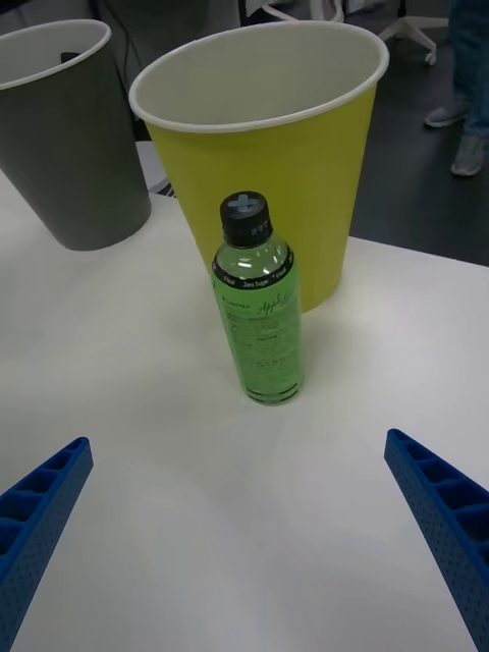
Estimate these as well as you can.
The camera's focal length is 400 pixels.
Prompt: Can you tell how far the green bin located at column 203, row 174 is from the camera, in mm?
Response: about 307 mm

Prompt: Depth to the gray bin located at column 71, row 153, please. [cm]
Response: about 46.2 cm

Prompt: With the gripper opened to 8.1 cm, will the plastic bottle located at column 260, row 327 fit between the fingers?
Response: yes

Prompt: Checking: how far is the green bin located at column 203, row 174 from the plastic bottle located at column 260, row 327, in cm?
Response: about 12.6 cm

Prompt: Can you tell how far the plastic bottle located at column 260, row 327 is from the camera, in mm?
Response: about 287 mm

